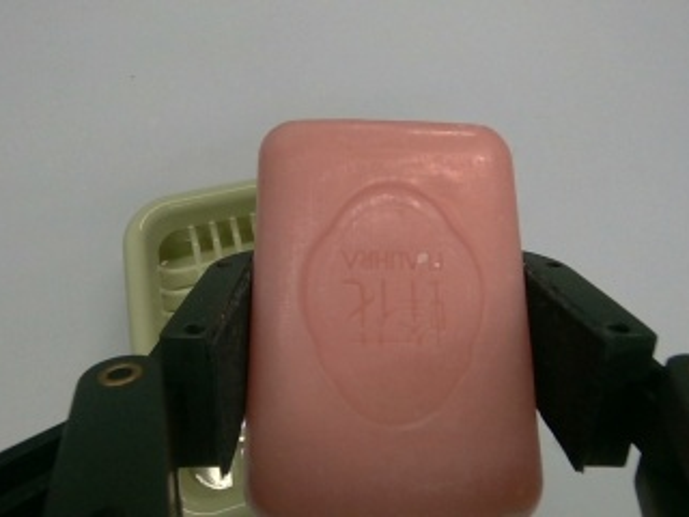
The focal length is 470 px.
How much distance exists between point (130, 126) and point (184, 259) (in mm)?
95

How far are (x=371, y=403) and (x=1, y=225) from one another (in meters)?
0.21

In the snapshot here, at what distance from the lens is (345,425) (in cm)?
7.6

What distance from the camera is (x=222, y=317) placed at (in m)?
0.07

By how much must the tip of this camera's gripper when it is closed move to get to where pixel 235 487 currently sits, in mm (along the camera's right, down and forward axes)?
(-40, 63, 26)

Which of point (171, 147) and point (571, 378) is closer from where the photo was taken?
point (571, 378)

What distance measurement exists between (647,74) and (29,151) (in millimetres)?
353

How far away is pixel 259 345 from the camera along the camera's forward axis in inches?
3.16

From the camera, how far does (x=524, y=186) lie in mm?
241

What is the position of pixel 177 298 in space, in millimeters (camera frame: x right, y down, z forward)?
(-65, 16, 181)

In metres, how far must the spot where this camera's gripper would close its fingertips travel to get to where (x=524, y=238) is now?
0.14

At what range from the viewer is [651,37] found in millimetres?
306

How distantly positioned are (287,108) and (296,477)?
21.4 centimetres

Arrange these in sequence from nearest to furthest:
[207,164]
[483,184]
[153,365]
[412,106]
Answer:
[153,365] → [483,184] → [207,164] → [412,106]

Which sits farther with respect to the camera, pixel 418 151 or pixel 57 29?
pixel 57 29

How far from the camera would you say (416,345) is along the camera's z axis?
0.08 meters

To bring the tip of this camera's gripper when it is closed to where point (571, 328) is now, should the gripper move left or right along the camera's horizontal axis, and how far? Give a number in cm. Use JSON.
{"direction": "right", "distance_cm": 2.9}

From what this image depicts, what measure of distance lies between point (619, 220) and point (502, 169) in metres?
0.18

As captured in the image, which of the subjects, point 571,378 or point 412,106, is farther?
point 412,106

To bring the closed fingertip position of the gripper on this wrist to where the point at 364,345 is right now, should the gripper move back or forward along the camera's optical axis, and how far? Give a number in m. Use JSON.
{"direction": "back", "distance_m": 0.034}

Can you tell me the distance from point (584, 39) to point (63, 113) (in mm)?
313

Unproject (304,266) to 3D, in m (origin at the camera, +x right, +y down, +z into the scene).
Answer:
(-0.007, 0.001, 0.081)

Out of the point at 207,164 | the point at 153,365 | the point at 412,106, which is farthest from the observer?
the point at 412,106

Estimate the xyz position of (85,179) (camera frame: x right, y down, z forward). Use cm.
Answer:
(-12.6, -3.8, 22.1)

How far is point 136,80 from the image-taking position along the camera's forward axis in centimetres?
25.3

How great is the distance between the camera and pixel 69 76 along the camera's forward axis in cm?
25.0

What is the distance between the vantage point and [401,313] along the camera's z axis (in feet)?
0.26
